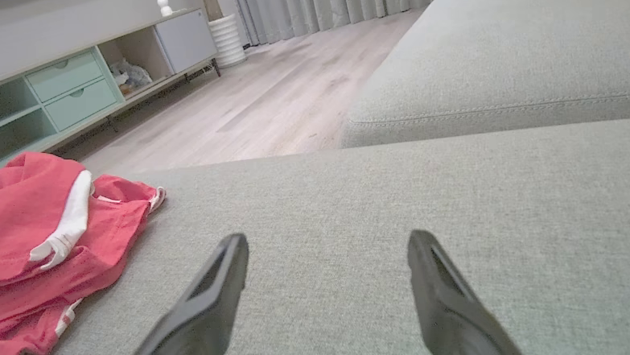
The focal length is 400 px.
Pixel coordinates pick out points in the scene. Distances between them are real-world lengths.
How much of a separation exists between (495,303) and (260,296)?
4.77 inches

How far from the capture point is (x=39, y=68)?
6.188ft

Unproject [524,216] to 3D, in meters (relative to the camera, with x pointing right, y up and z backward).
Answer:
(0.115, -0.021, -0.214)

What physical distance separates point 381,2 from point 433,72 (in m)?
3.13

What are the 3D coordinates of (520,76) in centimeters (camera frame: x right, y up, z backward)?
(25.1, 12.3, -49.0)

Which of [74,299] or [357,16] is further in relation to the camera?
[357,16]

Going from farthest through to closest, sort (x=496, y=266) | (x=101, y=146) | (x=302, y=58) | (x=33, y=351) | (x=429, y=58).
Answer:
(x=302, y=58) > (x=101, y=146) > (x=429, y=58) > (x=33, y=351) > (x=496, y=266)

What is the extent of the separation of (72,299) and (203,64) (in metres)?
2.81

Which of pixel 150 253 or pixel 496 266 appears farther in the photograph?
pixel 150 253

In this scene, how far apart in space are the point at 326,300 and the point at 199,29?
2961 mm

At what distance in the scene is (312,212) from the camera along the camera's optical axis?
0.28 metres

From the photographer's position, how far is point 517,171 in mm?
257

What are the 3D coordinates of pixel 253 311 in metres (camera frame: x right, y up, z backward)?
(-0.033, -0.072, -0.209)

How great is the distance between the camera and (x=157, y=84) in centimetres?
254.7

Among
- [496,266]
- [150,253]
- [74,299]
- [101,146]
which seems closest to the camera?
[496,266]

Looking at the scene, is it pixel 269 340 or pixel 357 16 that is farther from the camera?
pixel 357 16

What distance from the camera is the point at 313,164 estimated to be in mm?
368

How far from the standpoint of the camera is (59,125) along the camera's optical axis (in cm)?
196.4

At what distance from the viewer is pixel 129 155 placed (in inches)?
76.06

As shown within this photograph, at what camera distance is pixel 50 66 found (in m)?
1.94

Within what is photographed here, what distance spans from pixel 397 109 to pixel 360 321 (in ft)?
1.32

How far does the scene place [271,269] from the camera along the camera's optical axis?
237 mm

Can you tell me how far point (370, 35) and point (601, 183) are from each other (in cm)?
280.3
